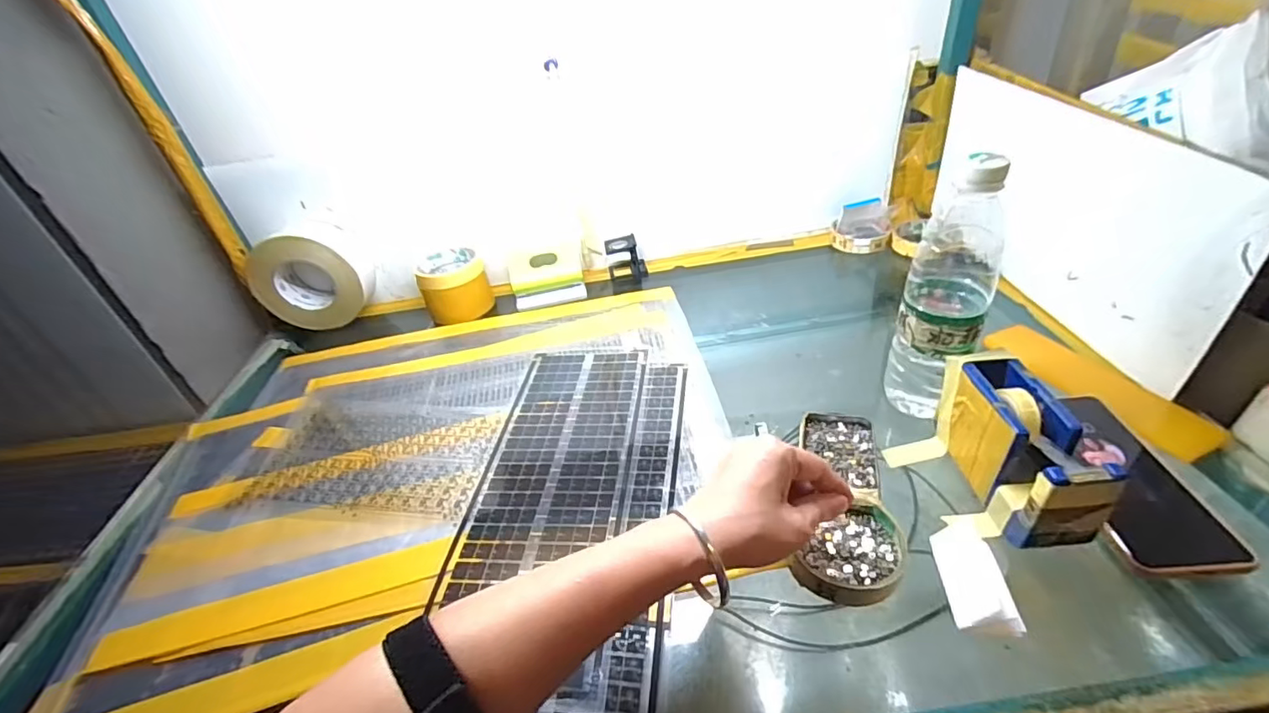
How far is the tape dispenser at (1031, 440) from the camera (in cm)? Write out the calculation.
Edges: (947, 363), (1102, 526)
True span ~ 16.8 cm
Apparent span = sqrt((1102 - 947)**2 + (526 - 363)**2) = 225 px
Focal length ~ 530 px
Distance = focal length * true span / apparent span = 530 * 16.8 / 225 = 39.6 cm
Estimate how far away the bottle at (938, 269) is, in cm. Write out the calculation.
Edges: (983, 151), (916, 418)
True span ~ 22.6 cm
Apparent span = sqrt((983 - 916)**2 + (418 - 151)**2) = 275 px
Distance = focal length * true span / apparent span = 530 * 22.6 / 275 = 43.6 cm
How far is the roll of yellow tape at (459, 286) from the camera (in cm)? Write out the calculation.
Edges: (443, 250), (466, 322)
True span ~ 10.4 cm
Apparent span = sqrt((466 - 443)**2 + (322 - 250)**2) = 76 px
Distance = focal length * true span / apparent span = 530 * 10.4 / 76 = 72.5 cm
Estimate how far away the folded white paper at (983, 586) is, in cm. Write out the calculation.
Edges: (949, 525), (995, 634)
True span ~ 7.8 cm
Apparent span = sqrt((995 - 949)**2 + (634 - 525)**2) = 118 px
Distance = focal length * true span / apparent span = 530 * 7.8 / 118 = 35.0 cm
